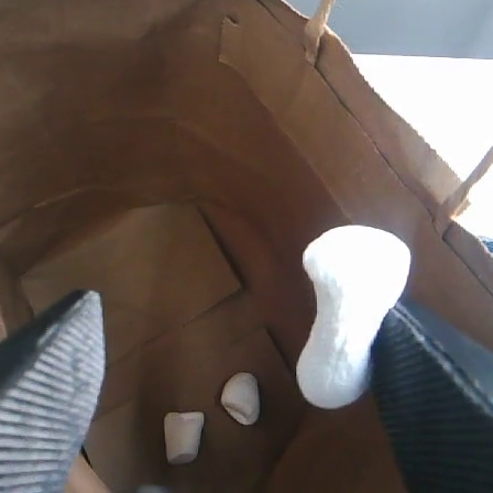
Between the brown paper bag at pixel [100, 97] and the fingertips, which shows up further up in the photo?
the brown paper bag at pixel [100, 97]

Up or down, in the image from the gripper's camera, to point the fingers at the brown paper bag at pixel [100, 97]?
up

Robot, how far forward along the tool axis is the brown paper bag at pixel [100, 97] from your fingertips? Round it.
about 17cm

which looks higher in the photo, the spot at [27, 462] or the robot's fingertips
the robot's fingertips

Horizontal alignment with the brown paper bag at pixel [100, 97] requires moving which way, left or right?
left

